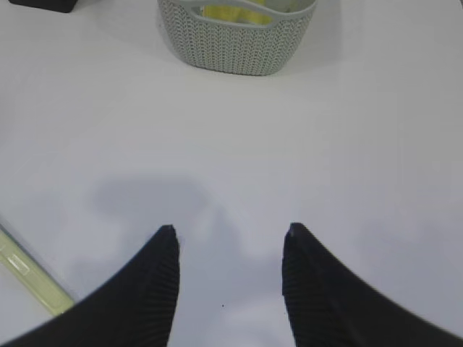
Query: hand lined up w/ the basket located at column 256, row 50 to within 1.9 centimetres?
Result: no
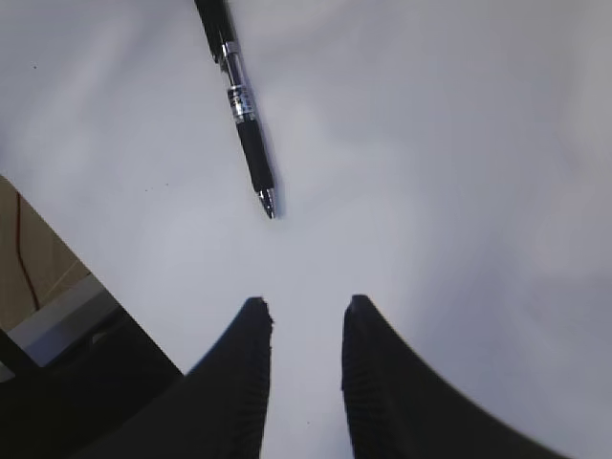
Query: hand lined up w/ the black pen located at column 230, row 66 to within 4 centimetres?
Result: no
